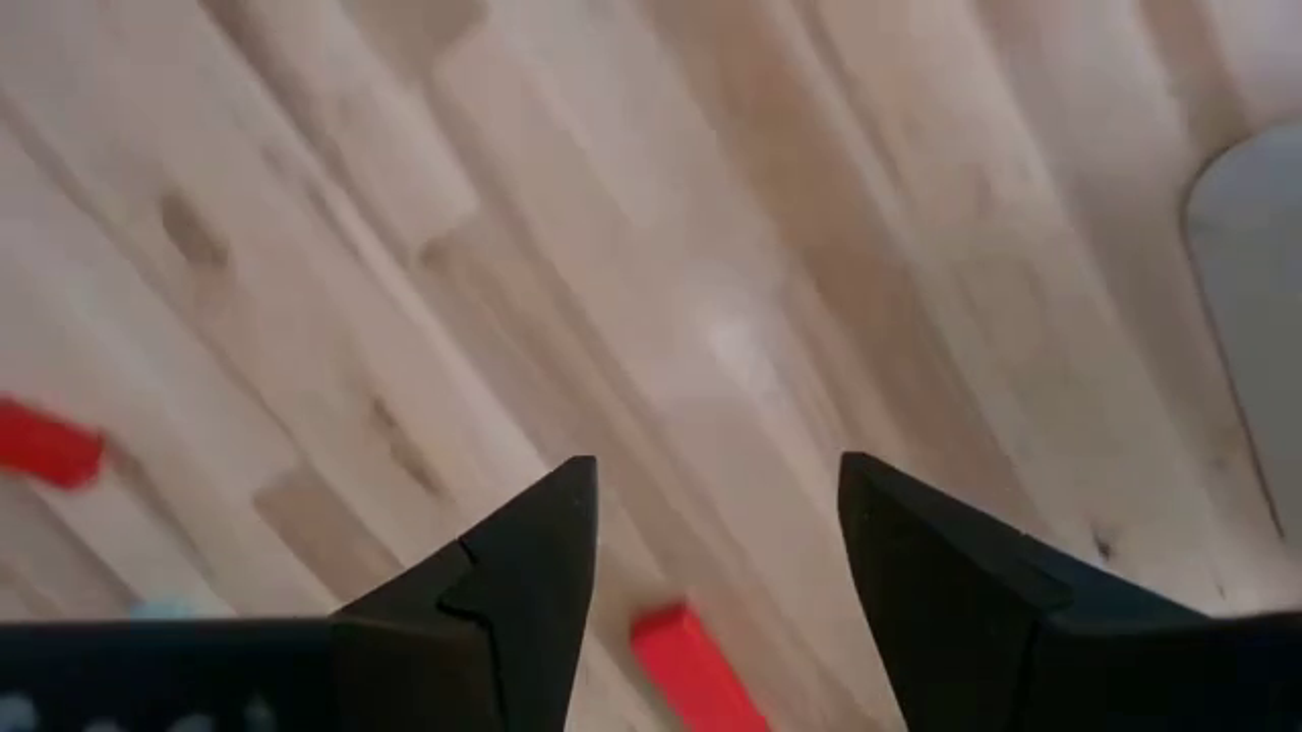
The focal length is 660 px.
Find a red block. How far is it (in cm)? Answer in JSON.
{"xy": [51, 450], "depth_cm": 29.1}
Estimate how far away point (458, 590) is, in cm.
6.4
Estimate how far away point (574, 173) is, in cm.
24.7
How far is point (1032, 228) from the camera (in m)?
0.241
